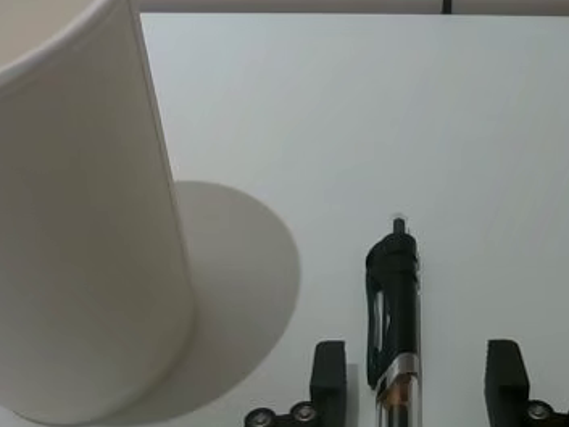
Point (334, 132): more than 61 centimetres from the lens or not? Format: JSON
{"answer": false}
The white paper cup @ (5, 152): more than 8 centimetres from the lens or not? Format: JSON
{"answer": true}
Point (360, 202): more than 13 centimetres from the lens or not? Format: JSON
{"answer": true}
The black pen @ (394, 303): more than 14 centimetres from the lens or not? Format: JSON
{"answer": true}
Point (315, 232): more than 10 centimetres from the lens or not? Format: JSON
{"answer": true}
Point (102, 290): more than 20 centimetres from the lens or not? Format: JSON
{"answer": false}
